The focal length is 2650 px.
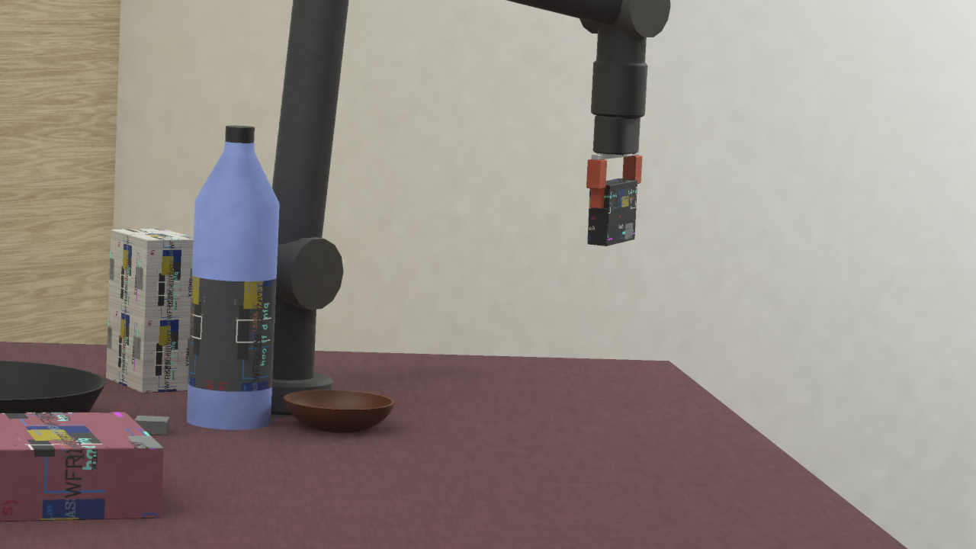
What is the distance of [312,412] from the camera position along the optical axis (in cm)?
272.9

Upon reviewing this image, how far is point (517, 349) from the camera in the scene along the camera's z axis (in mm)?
5617

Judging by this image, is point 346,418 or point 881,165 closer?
point 346,418

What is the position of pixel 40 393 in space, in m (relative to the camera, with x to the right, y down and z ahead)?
(-0.474, 0.125, 2.805)

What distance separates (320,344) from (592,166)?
2.799 m

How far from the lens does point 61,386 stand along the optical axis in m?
2.797

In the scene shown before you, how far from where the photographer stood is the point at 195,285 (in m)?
2.746

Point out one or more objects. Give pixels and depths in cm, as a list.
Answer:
- block [154,424]: 269.1 cm
- bowl [338,409]: 272.1 cm

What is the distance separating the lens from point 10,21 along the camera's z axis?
595.3 cm

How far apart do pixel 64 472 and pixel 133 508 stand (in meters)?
0.069

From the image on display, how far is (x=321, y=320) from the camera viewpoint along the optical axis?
5932mm

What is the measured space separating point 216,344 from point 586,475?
0.419 meters

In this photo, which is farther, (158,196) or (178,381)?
(158,196)

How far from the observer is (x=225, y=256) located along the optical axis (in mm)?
2721

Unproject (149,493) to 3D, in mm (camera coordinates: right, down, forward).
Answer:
(-294, 191, 2307)

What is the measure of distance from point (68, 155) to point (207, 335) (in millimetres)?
3494

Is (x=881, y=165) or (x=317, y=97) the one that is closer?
(x=317, y=97)

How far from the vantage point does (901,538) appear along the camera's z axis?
5.107 meters
